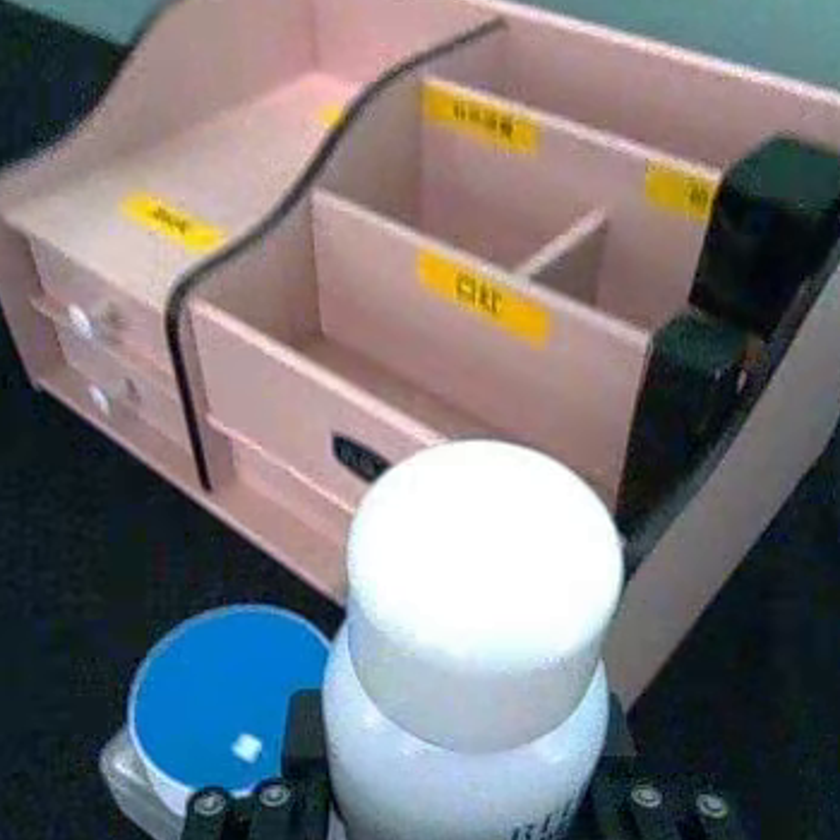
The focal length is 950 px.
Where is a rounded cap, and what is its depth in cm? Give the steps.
Location: (481, 548)
Edges: (486, 442), (486, 750)
Size in pixels = 750 - 442 = 308 px
Real size ≈ 3.8 cm
Distance = focal length * real size / size in pixels = 950 * 3.8 / 308 = 11.7 cm
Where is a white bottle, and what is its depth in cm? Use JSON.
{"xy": [466, 680], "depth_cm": 10.7}
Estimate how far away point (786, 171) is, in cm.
24.2
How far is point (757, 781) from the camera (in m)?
0.275
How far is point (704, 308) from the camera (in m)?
0.263
